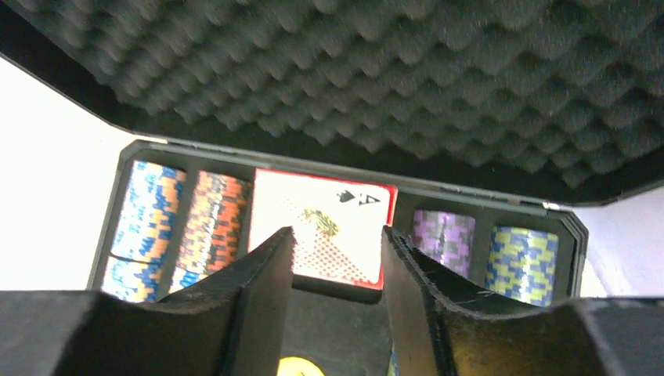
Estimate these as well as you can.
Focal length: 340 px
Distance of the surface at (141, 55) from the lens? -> ~19.2 centimeters.
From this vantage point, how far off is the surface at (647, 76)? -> ~12.9 centimeters.
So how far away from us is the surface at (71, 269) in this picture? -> ~31.1 centimeters.
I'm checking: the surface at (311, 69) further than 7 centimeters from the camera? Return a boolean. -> True
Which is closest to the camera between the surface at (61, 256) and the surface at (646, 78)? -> The surface at (646, 78).
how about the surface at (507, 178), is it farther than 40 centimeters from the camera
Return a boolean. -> False
